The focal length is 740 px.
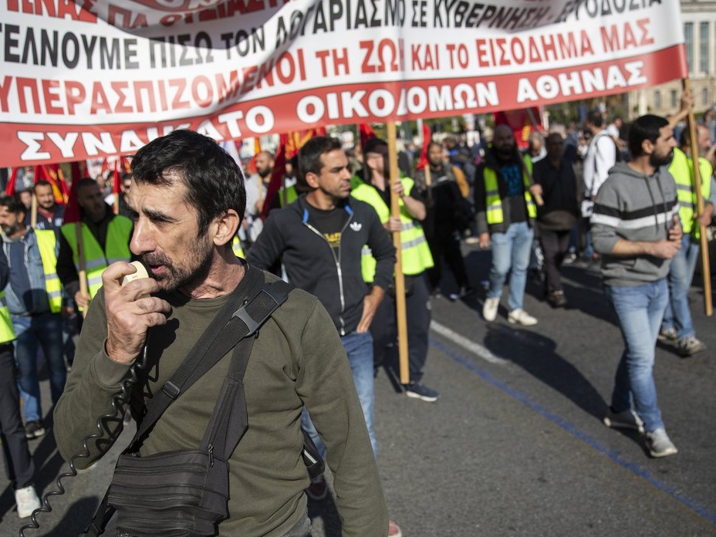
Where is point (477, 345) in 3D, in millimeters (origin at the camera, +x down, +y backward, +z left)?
(749, -7212, -1169)

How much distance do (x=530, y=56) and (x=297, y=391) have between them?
13.7 ft

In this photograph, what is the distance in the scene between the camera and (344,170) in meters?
4.06

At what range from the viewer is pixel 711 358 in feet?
20.3

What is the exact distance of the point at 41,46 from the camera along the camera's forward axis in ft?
12.8

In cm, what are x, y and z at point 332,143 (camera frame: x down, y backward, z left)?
(-70, -414, 15)

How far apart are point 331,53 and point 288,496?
3.38 metres

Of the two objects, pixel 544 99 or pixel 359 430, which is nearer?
pixel 359 430

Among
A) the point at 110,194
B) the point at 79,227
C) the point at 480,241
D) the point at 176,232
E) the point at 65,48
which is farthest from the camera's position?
the point at 110,194

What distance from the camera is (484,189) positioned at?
8.19 m

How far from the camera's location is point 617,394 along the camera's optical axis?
4914 mm

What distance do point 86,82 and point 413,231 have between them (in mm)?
2990

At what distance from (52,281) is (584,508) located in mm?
4485

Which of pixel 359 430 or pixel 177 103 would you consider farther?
pixel 177 103

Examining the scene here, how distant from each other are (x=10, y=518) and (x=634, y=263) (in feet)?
13.4

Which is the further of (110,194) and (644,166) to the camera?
(110,194)

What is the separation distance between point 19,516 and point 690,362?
5.15m

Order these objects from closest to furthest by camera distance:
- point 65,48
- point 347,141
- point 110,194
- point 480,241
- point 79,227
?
point 65,48 < point 79,227 < point 480,241 < point 110,194 < point 347,141

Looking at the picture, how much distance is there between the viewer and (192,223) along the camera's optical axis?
1.88m

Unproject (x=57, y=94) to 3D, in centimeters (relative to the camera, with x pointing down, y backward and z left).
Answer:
(-95, -398, 164)

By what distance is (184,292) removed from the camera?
1.97 m

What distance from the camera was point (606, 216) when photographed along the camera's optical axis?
15.2 ft

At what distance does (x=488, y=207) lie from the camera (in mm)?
8151
